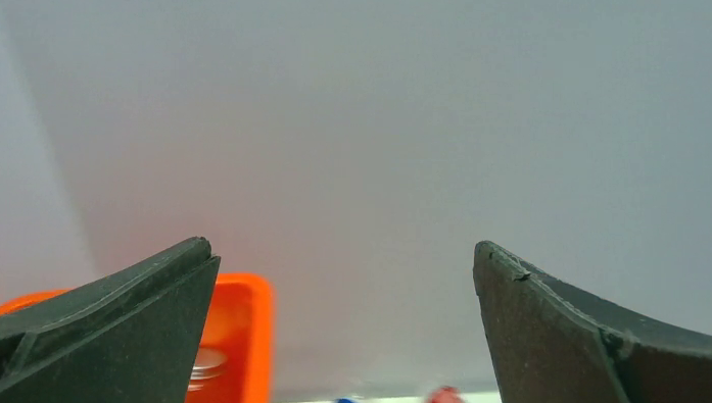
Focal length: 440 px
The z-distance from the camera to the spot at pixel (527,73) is 554 mm.
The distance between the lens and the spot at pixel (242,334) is 515 mm.
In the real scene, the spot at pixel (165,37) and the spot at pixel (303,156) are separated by 220 mm, point to point.
